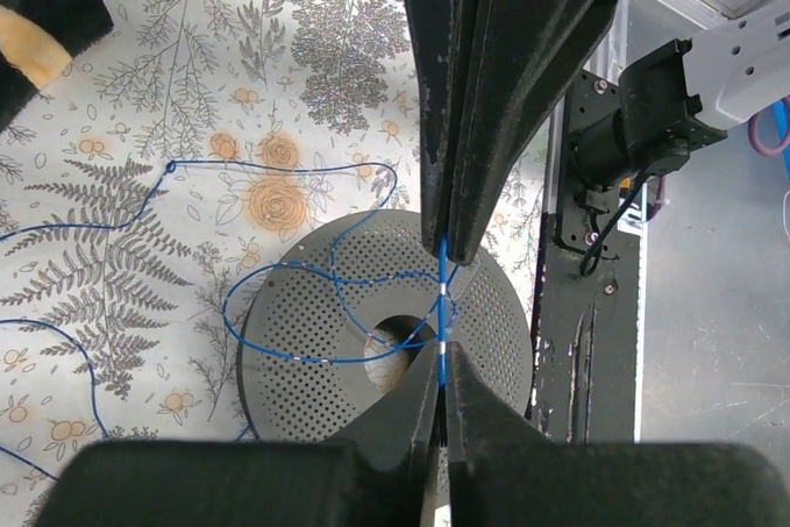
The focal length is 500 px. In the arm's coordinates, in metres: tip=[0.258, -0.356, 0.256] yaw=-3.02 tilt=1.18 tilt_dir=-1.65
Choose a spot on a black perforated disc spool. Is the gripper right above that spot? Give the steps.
Black perforated disc spool: at (303, 398)
Going straight down, the gripper lands at: (324, 384)
Offset right in the picture ≈ -0.012 m
Offset up in the picture ≈ -0.009 m
Picture right, in the arm's axes = (cos(yaw), sin(yaw)) = (cos(-3.02), sin(-3.02)) = (-0.993, -0.121)
Picture up, in the arm's axes = (-sin(yaw), cos(yaw)) = (0.121, -0.993)
Move = offset right × picture right + offset up × picture up = -0.012 × (-0.993, -0.121) + (-0.009) × (0.121, -0.993) = (0.011, 0.010) m
Target = tip + move = (0.258, -0.356) + (0.011, 0.010) = (0.269, -0.346) m
Distance to move = √(0.011² + 0.010²) = 0.015 m
Lined up (within 0.02 m)? 0.015 < 0.02, so yes
